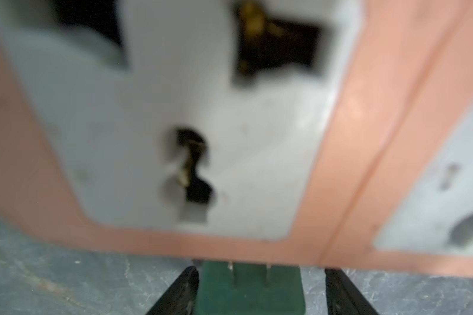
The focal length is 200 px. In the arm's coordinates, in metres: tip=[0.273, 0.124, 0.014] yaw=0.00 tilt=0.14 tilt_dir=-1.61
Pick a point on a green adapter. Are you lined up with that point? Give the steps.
Green adapter: at (249, 304)
Going straight down, the gripper lands at: (262, 283)
Gap right in the picture ≈ -0.004 m
Gap up in the picture ≈ 0.019 m, ignoring height (the point only appears below the landing spot because of the viewpoint)
Picture right, in the arm's axes = (cos(yaw), sin(yaw)) = (cos(0.00), sin(0.00)) = (1.000, 0.000)
Picture up, in the arm's axes = (-sin(yaw), cos(yaw)) = (0.000, 1.000)
Move = gap right × picture right + gap up × picture up = -0.004 × (1.000, 0.000) + 0.019 × (0.000, 1.000) = (-0.004, 0.019) m
Goal = tip + move = (0.273, 0.124) + (-0.004, 0.019) = (0.269, 0.143) m
Distance to move = √((-0.004)² + 0.019²) = 0.019 m
Lined up (within 0.02 m)? 0.019 < 0.02, so yes
